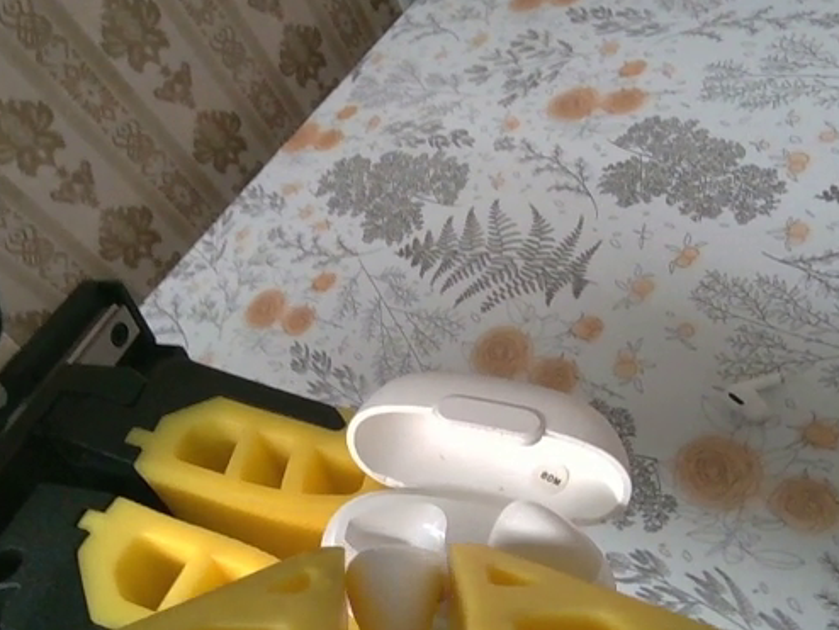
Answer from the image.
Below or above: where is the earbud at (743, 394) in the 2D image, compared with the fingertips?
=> The earbud at (743, 394) appears above the fingertips in the 2D image.
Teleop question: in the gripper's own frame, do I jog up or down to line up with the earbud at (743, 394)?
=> The gripper should go down.
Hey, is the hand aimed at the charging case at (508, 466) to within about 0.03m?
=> Yes
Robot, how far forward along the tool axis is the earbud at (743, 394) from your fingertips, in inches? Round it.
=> Roughly 9in.
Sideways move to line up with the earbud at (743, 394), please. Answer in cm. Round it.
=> Something like 19cm to the right.
